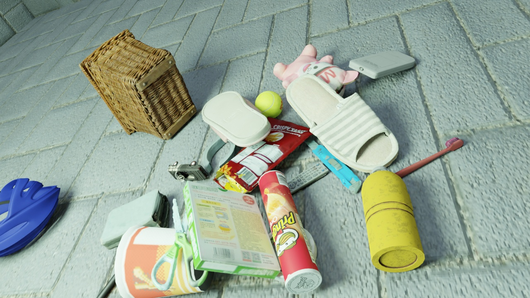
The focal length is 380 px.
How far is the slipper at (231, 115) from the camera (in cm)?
84.5
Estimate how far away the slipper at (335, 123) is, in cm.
73.0
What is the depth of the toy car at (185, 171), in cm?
82.7
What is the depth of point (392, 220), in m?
0.535
